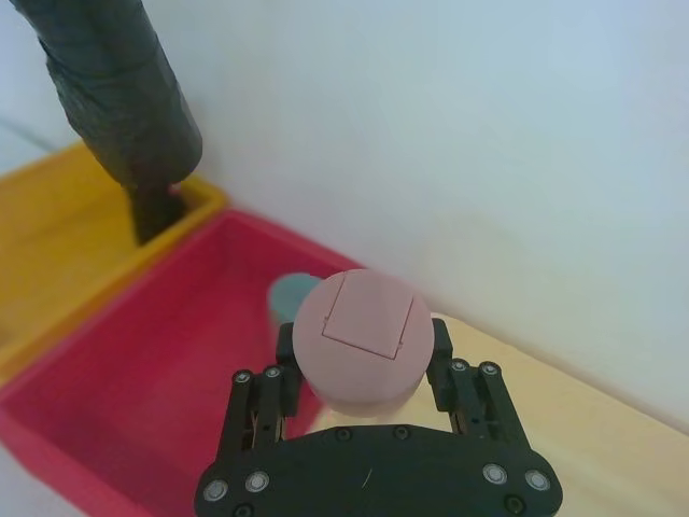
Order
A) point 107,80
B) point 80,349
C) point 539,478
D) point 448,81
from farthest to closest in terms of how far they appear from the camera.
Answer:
point 80,349, point 448,81, point 107,80, point 539,478

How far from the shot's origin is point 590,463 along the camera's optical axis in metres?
0.340

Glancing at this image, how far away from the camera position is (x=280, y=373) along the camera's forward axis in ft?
0.492

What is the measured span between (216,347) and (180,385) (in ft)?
0.142

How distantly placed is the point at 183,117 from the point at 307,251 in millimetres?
188

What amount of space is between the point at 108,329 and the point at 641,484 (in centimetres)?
42.8

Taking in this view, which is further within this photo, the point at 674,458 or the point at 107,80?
the point at 674,458

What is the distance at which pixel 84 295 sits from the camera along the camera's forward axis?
0.313 metres

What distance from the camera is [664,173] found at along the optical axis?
23.0 centimetres

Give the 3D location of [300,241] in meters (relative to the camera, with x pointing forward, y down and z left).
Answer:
(0.393, -0.015, 0.042)

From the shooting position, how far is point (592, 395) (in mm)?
314

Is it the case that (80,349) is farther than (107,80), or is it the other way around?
(80,349)

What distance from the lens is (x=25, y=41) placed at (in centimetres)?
43.9

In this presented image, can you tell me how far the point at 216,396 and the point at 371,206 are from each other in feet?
0.657

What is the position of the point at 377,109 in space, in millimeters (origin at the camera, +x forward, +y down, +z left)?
(295, -104, -21)

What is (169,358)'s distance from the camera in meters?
0.360

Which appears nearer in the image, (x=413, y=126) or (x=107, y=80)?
(x=107, y=80)

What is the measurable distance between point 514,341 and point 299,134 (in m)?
0.246

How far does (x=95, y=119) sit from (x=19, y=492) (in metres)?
0.265

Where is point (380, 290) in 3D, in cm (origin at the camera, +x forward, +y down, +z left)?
(16.1, 1.2, -1.3)

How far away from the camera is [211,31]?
0.323m

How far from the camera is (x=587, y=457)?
0.341m

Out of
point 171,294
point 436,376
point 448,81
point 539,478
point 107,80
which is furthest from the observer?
point 171,294
